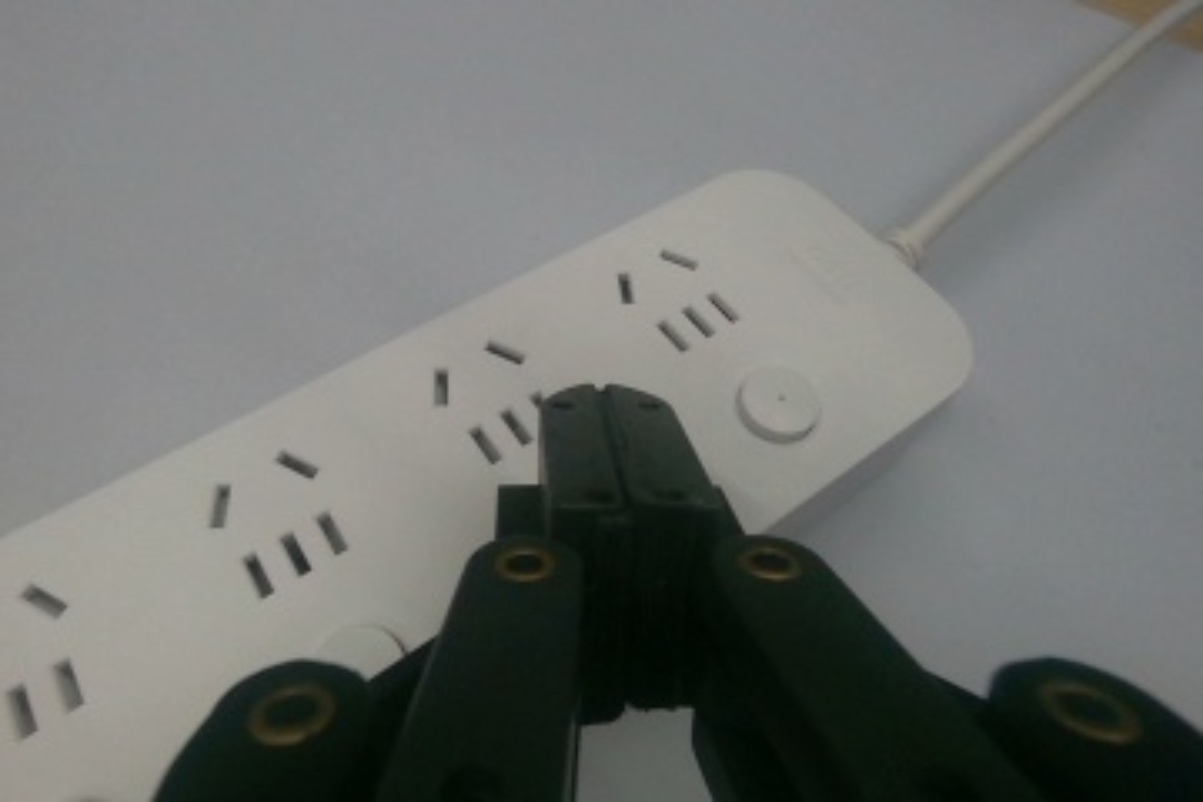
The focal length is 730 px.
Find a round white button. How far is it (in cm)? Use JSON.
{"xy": [780, 402], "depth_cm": 12.9}
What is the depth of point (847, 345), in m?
0.14
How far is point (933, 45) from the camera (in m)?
0.23
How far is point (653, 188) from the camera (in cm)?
20.1
